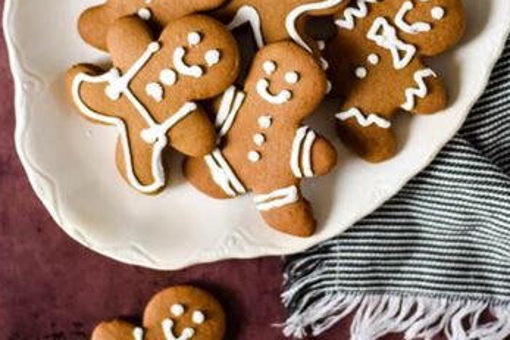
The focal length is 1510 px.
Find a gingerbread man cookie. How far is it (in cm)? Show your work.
Pixel: (269, 139)
Edge pixels: (263, 218), (285, 41)
Size in the image = √((285 − 263)² + (218 − 41)²) = 178 px
Physical size ≈ 8.4 cm
Depth = focal length × physical size ÷ size in the image = 1510 × 8.4 ÷ 178 = 71.3 cm
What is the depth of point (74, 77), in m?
0.727
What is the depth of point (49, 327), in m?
0.787
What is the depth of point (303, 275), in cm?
77.6
